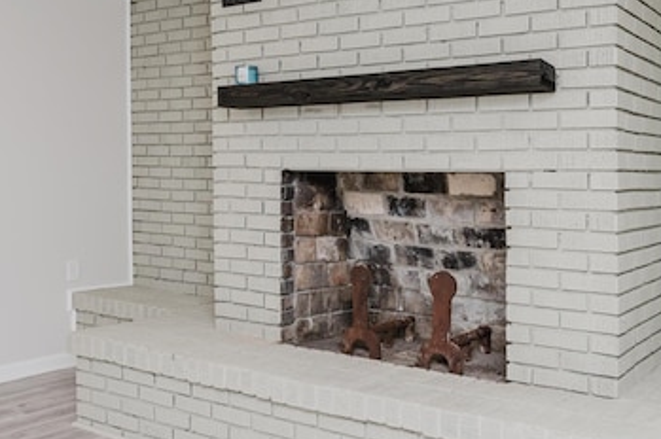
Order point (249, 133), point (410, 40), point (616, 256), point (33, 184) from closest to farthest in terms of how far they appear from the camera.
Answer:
point (616, 256), point (410, 40), point (249, 133), point (33, 184)

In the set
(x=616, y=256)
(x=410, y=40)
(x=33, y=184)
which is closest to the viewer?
(x=616, y=256)

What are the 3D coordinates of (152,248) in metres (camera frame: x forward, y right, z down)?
(5.46, -1.19, 0.20)

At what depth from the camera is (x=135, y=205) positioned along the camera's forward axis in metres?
5.56

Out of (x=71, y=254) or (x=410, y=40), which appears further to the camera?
(x=71, y=254)

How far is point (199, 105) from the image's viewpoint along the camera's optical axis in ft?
16.8

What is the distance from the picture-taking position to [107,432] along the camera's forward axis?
3.97 meters

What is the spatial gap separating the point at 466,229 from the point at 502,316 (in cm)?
45

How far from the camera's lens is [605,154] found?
2.79 metres

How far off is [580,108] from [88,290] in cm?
360

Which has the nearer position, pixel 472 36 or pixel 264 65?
pixel 472 36

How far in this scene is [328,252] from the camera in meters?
4.08

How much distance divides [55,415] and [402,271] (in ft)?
6.40

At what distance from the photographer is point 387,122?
11.1ft

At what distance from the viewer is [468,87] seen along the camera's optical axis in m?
2.93

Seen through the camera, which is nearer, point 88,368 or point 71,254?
point 88,368

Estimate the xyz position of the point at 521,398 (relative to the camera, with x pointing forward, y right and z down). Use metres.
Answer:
(2.87, 0.71, 0.66)

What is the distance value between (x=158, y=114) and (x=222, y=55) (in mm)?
1492

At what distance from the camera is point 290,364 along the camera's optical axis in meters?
3.45

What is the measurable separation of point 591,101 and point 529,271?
0.69 metres

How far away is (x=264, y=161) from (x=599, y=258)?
1.70 m

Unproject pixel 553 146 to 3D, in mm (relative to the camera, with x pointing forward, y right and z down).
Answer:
(2901, 841, -275)

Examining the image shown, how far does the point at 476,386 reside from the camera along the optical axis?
303cm
